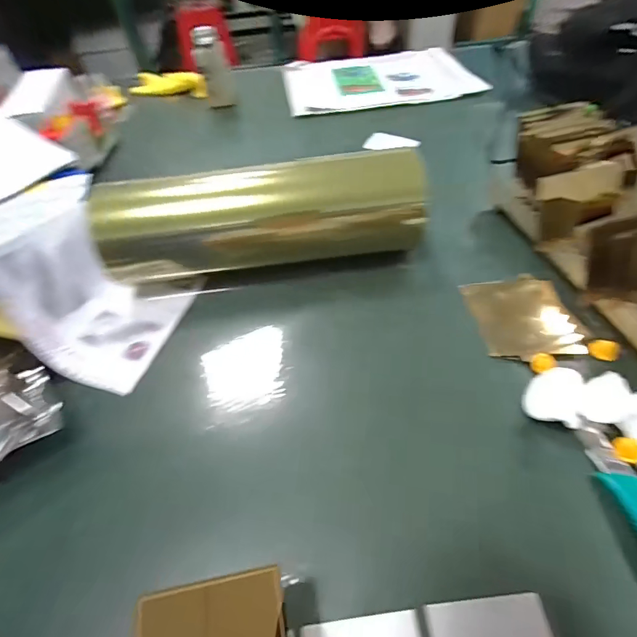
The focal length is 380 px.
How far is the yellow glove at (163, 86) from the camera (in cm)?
81.2
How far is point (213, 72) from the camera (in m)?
0.710
